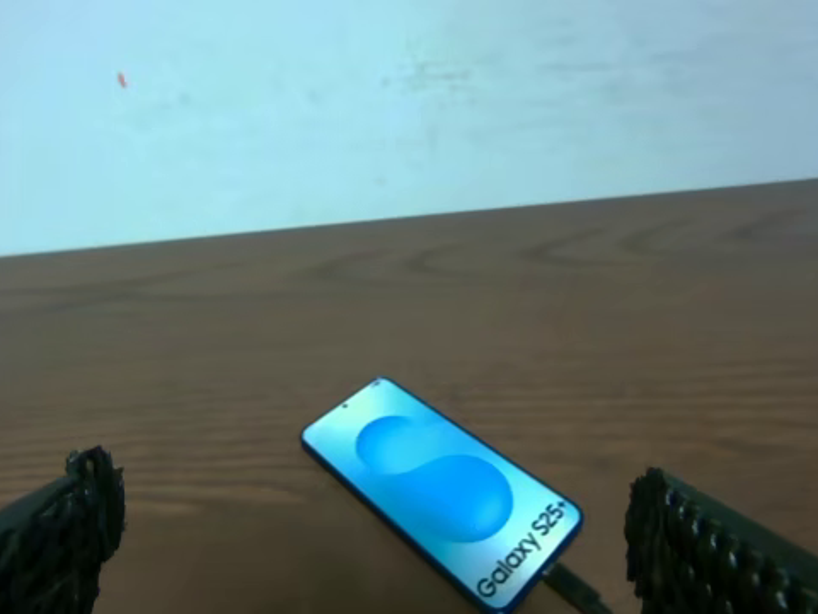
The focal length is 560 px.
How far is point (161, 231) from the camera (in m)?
0.594
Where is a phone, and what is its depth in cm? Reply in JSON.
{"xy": [489, 522], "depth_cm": 28.0}
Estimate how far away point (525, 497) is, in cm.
29.0
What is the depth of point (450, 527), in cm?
27.9
